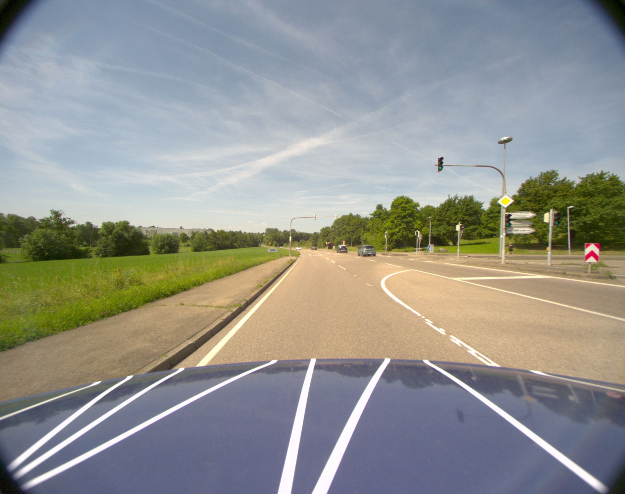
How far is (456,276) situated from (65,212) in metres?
94.5

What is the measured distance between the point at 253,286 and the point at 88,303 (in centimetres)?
461

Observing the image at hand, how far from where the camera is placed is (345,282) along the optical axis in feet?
32.0

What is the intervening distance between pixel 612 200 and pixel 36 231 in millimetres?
115152

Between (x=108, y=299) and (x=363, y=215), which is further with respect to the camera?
(x=363, y=215)

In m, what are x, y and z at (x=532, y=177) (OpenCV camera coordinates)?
(37.35, -12.33, 37.54)

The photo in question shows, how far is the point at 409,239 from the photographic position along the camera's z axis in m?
47.1

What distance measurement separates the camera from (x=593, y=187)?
99.1ft

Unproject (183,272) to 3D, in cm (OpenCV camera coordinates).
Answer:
(-641, 111, 1076)

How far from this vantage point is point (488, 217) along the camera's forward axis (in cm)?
6076

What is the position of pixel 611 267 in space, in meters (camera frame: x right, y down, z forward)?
(19.31, 1.17, 14.26)

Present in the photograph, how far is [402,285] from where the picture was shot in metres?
8.52

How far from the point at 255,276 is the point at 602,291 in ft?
42.1

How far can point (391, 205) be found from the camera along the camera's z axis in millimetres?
59795

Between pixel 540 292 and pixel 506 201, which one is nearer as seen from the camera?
pixel 540 292

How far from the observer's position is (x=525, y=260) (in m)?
19.7

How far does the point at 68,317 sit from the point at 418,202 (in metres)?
65.1

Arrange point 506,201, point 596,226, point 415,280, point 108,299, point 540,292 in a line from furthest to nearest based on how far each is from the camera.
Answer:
point 596,226
point 506,201
point 415,280
point 540,292
point 108,299

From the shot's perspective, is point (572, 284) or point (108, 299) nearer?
point (108, 299)

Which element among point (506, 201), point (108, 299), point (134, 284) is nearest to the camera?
point (108, 299)

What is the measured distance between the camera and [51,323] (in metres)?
4.01

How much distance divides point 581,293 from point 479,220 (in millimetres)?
56057

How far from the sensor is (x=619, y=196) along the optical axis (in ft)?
101
